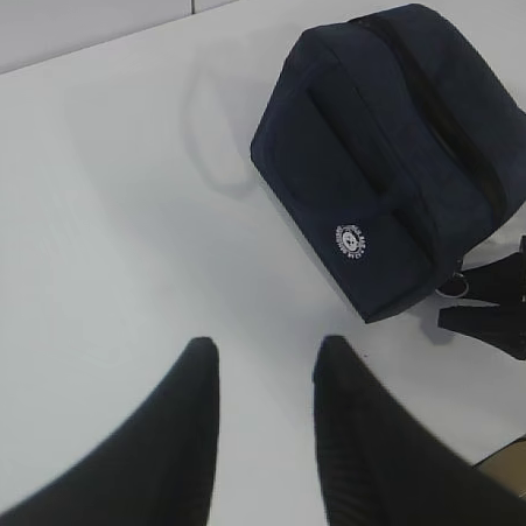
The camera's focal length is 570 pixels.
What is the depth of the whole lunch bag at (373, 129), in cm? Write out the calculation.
Actual span: about 20.7 cm
Endpoints: (298, 40), (473, 247)
Span in pixels = sqrt((473 - 298)^2 + (247 - 40)^2) = 271 px
Depth = focal length * actual span / span in pixels = 570 * 20.7 / 271 = 43.5 cm
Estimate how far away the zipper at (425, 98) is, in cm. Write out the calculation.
Actual span: about 19.3 cm
Endpoints: (367, 16), (506, 212)
Span in pixels = sqrt((506 - 367)^2 + (212 - 16)^2) = 240 px
Depth = focal length * actual span / span in pixels = 570 * 19.3 / 240 = 45.8 cm
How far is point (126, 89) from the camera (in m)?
0.65
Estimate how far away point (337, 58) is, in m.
0.43
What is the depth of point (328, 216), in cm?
50.1
